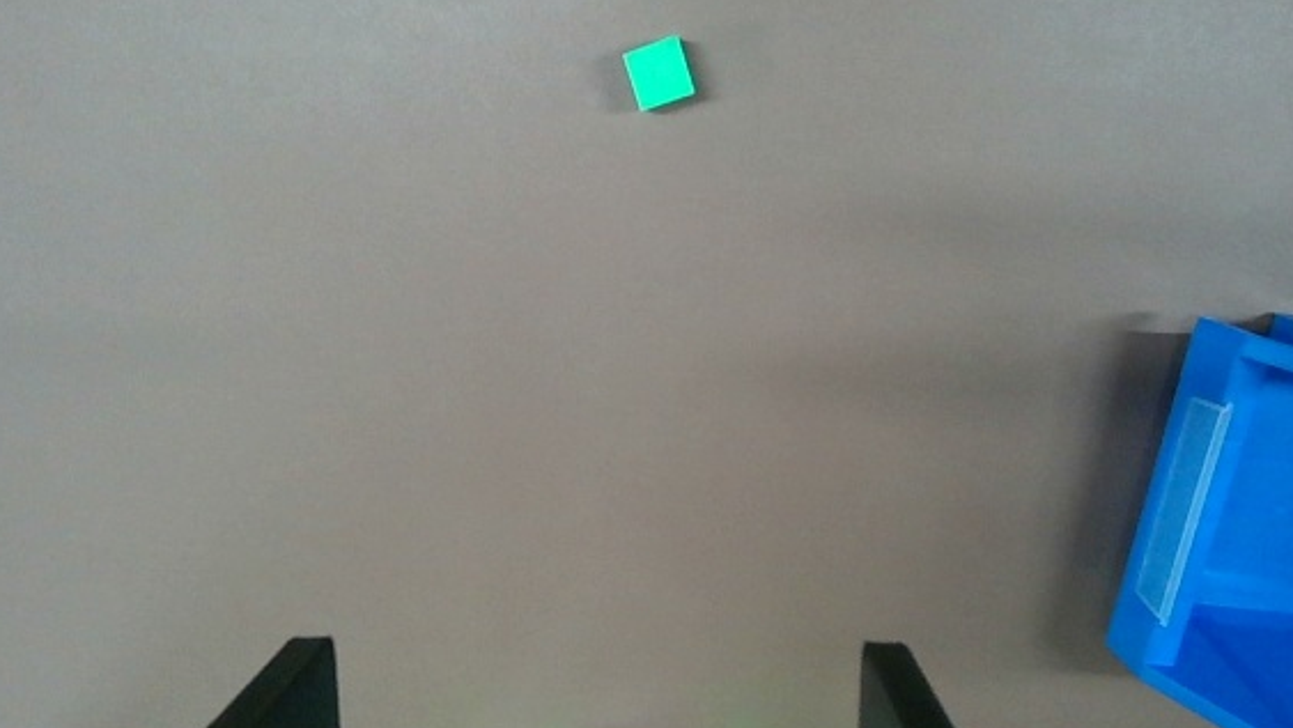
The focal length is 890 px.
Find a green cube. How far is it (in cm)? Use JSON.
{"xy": [660, 76], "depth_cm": 54.2}
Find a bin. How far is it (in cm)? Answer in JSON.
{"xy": [1271, 538], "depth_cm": 62.0}
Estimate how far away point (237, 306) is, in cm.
63.0
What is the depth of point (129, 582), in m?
0.703
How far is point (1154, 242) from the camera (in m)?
0.573
